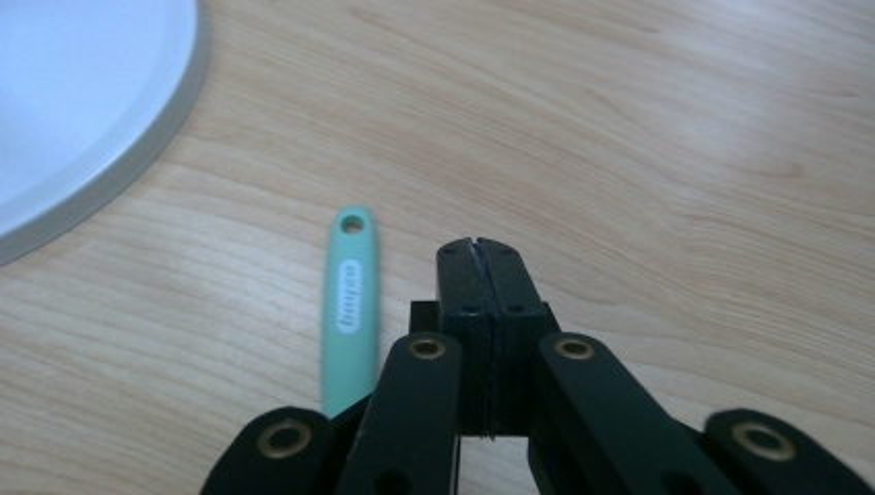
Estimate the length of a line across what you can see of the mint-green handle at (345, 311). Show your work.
True size ≈ 1.7 cm
Opposite edges: (325, 311), (378, 311)
Size in the image = 378 - 325 = 53 px
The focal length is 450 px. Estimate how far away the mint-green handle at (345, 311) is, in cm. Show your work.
Depth = focal length · true size / size in the image = 450 · 1.7 / 53 = 14.4 cm
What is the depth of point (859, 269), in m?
0.17
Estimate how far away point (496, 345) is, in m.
0.08
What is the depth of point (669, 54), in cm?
21.5
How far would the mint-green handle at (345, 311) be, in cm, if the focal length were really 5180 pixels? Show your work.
Depth = focal length · true size / size in the image = 5180 · 1.7 / 53 = 166.2 cm
